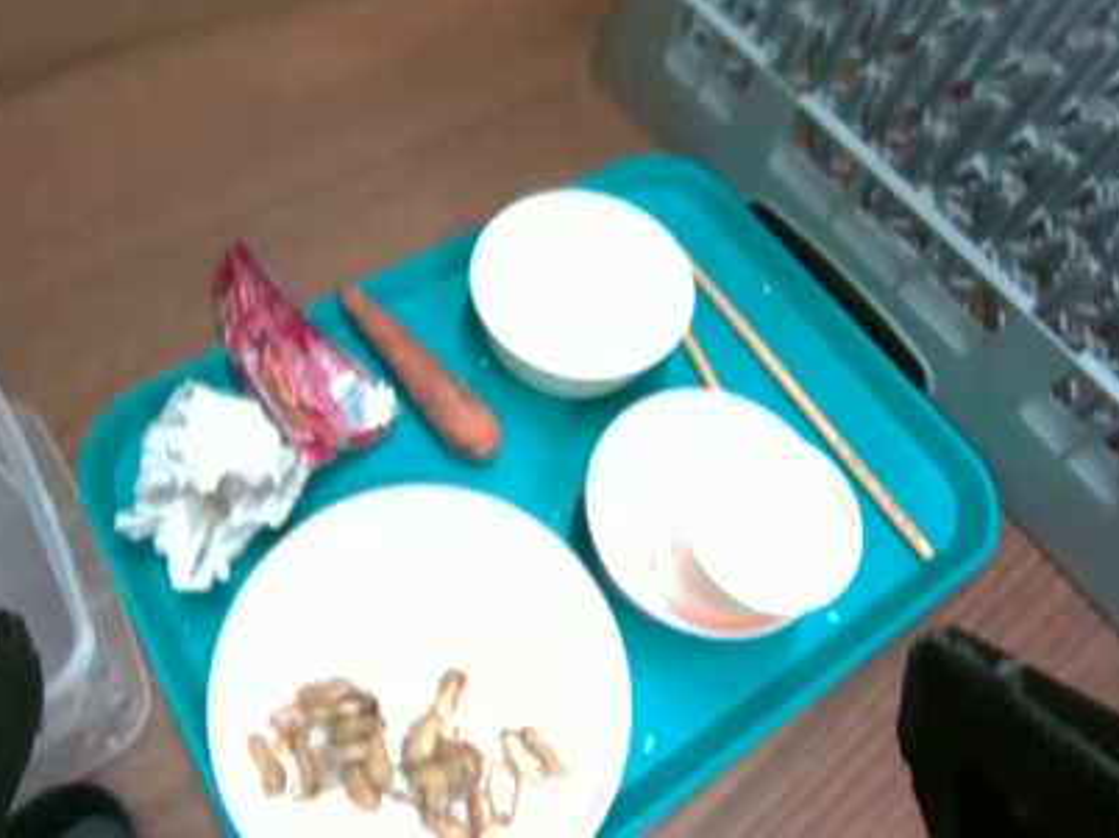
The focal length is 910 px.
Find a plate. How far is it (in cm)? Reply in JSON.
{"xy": [424, 583], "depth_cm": 43.5}
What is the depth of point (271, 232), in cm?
54.7
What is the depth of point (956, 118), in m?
0.62
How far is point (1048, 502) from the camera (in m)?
0.46
